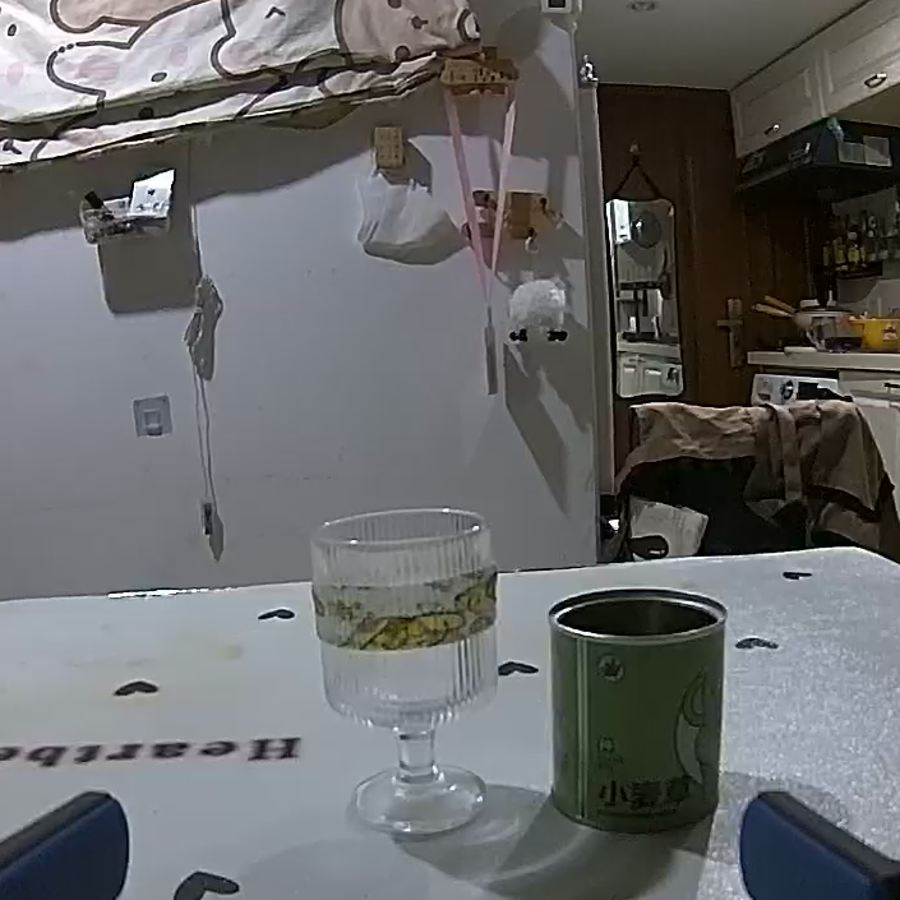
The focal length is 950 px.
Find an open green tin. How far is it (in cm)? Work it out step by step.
Position in the image: (636, 707)
Edge pixels: (552, 711), (721, 711)
Size in pixels = 721 - 552 = 169 px
Actual size: about 6.6 cm
Depth = focal length * actual size / size in pixels = 950 * 6.6 / 169 = 37.1 cm
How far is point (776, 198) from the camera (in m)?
3.241
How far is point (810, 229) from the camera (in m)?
3.313
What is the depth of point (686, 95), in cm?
320.2
